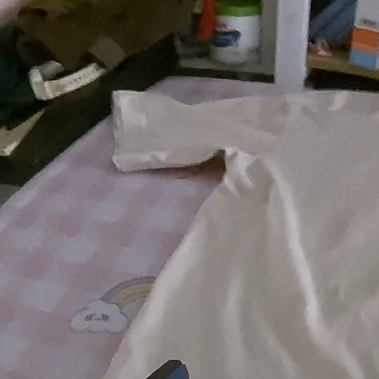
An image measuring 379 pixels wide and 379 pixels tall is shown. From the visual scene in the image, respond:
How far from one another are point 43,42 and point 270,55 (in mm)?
352

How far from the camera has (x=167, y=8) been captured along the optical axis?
58.1 centimetres

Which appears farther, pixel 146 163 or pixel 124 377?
pixel 146 163

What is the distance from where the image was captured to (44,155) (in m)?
0.488

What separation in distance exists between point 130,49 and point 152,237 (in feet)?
1.065

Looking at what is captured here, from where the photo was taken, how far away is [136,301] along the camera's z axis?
30.3cm

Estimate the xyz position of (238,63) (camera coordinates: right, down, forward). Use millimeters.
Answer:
(73, -206, 711)

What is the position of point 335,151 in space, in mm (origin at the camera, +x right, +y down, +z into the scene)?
(150, -42, 450)

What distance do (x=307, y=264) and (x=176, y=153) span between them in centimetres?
18.1

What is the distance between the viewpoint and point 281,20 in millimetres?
589

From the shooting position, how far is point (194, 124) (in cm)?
50.8

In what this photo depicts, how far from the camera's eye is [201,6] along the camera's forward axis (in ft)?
2.140

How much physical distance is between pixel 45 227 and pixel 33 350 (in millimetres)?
134

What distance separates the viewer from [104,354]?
0.874 feet

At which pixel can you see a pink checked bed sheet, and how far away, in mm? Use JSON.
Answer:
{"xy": [12, 289], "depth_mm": 324}

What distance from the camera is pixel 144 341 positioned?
0.886ft

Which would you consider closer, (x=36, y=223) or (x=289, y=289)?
(x=289, y=289)

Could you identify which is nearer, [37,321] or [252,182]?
[37,321]
